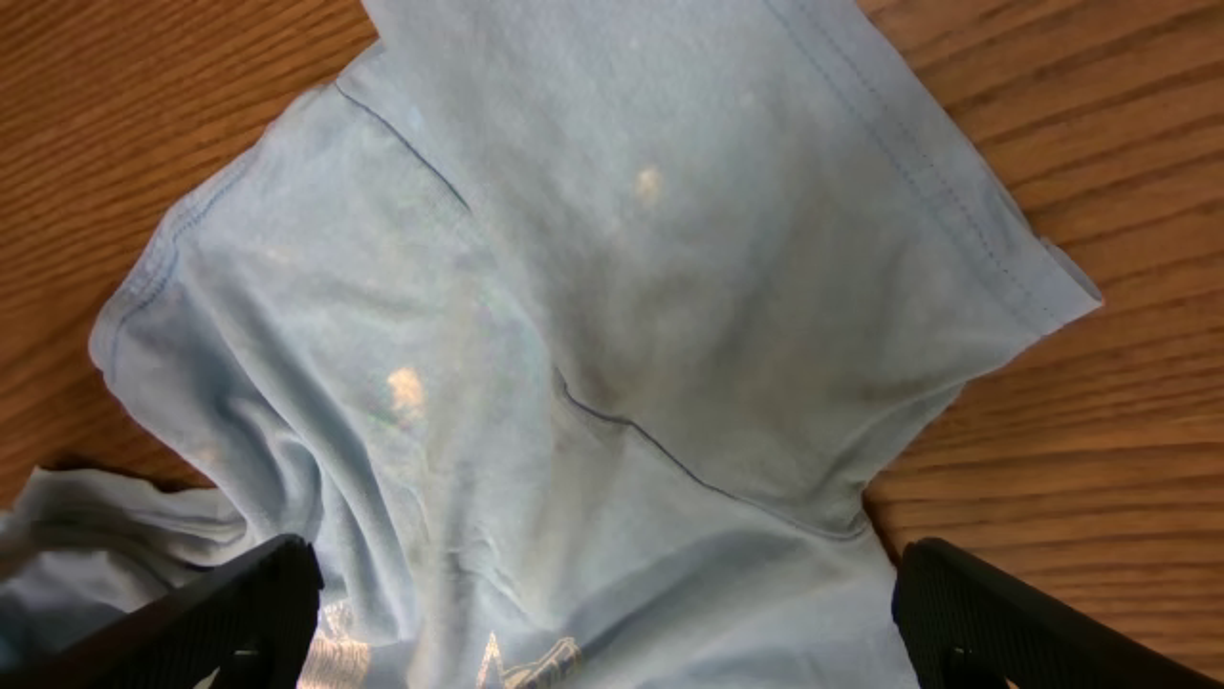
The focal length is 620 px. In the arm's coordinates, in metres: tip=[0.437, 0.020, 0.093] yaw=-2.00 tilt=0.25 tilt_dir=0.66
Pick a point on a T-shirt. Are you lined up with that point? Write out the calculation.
T-shirt: pixel (542, 333)
Where the gripper would land: (681, 360)
Gap right in the picture ≈ -0.044 m
Gap up in the picture ≈ 0.005 m
Picture right, in the arm's axes = (cos(yaw), sin(yaw)) = (cos(-2.00), sin(-2.00)) = (-0.416, -0.909)
Picture up, in the arm's axes = (-sin(yaw), cos(yaw)) = (0.909, -0.416)
Move = gap right × picture right + gap up × picture up = -0.044 × (-0.416, -0.909) + 0.005 × (0.909, -0.416) = (0.023, 0.038) m
Goal = tip + move = (0.437, 0.020) + (0.023, 0.038) = (0.460, 0.058) m
Distance to move = √(0.023² + 0.038²) = 0.044 m
Lined up (within 0.02 m)? 0.044 ≥ 0.02, so no
